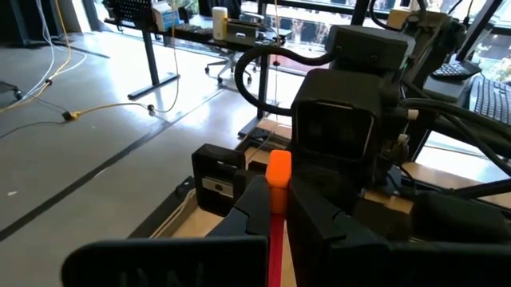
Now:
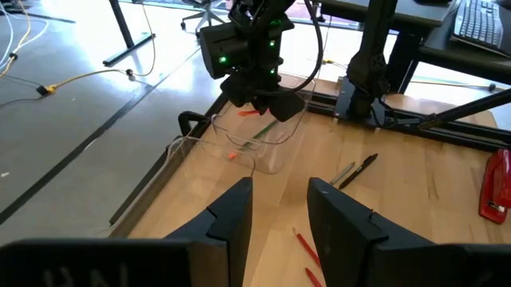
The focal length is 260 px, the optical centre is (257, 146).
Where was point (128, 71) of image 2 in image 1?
[149, 106]
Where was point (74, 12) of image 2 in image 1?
[112, 49]
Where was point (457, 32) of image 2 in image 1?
[471, 109]
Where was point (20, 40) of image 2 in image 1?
[58, 68]
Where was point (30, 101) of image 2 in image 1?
[54, 124]
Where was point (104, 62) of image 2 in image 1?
[128, 96]
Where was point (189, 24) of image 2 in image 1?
[213, 69]
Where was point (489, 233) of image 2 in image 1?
out of view
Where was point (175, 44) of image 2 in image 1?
[196, 86]
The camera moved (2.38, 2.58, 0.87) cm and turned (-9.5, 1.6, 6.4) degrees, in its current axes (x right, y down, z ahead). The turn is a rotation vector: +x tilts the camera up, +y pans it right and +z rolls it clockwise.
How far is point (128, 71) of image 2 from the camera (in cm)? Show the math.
In image 1: (149, 106)
Lens distortion: small
With the camera's turn undone = (149, 106) rotated by (9.5, -1.6, -6.4) degrees = (130, 73)
Shift in x = 130 - 128 = 2 px, too small to triangulate
Depth ≈ 257.7 cm
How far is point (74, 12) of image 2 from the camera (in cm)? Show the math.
In image 1: (112, 49)
Lens distortion: small
With the camera's turn undone = (112, 49) rotated by (9.5, -1.6, -6.4) degrees = (77, 13)
Shift in x = 77 - 74 = 3 px, too small to triangulate
Depth ≈ 369.5 cm
